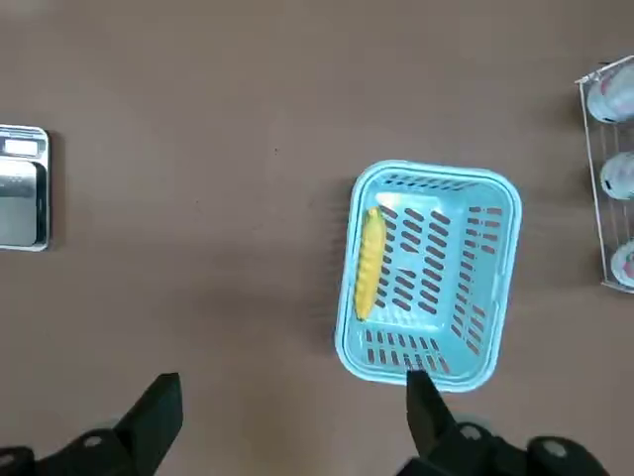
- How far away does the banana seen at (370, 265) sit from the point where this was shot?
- About 57.6 centimetres.
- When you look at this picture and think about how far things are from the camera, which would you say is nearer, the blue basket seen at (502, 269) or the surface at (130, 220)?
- The blue basket seen at (502, 269).
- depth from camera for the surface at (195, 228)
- About 63.7 centimetres.
